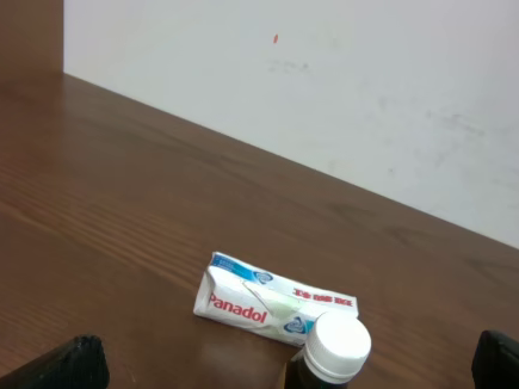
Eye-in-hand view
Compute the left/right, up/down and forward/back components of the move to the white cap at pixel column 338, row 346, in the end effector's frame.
The gripper should go 1.1 inches to the right, 2.5 inches down and 2.6 inches forward.

